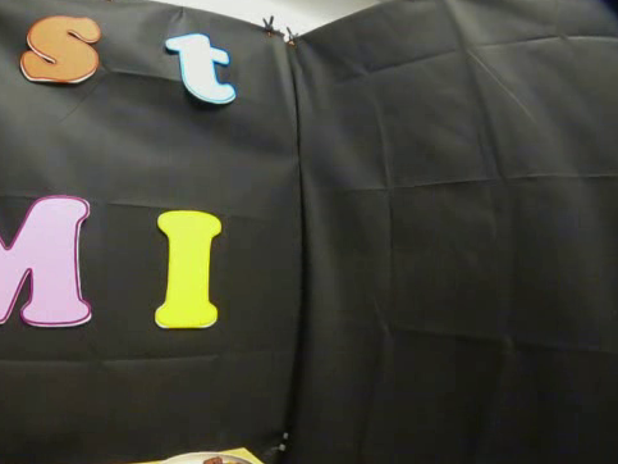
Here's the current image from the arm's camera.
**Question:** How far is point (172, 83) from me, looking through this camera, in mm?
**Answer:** 1071 millimetres

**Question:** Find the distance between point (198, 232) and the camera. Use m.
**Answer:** 1.012 metres

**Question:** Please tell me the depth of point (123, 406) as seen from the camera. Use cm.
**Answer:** 77.5 centimetres

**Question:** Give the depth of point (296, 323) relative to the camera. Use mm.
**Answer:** 1199 millimetres

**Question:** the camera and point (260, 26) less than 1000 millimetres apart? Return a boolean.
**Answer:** false

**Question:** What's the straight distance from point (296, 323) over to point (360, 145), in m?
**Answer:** 0.640 metres

